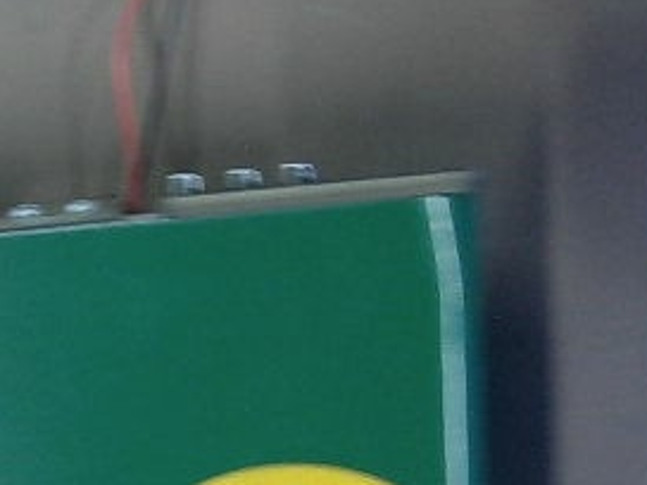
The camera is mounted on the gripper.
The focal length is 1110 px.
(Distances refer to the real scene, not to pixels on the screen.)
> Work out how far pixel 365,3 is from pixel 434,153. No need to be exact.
My estimate is 5 cm.
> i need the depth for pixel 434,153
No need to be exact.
It's about 35 cm away.
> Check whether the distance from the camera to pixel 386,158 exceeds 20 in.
no
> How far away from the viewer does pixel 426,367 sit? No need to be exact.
It's 29 cm away.
